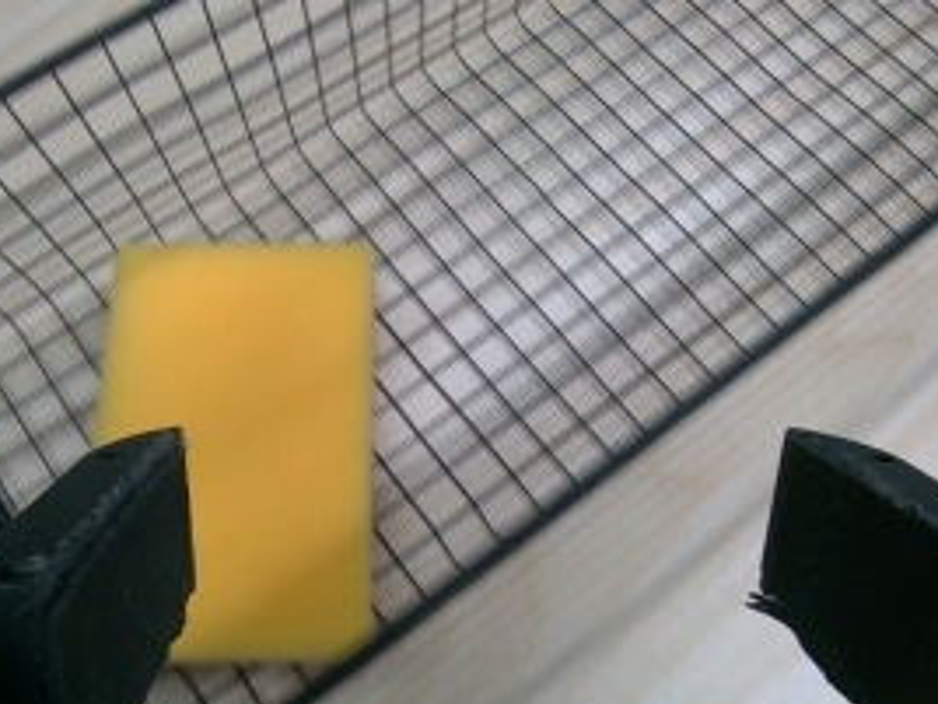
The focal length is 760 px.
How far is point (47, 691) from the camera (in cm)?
6.3
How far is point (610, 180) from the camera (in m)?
0.243
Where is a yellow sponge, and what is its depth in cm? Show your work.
Pixel: (243, 436)
Endpoints: (232, 243), (232, 663)
Apparent size = 663 − 243 = 420 px
Physical size ≈ 11.2 cm
Distance = focal length × physical size / apparent size = 760 × 11.2 / 420 = 20.3 cm
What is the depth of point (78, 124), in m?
0.253
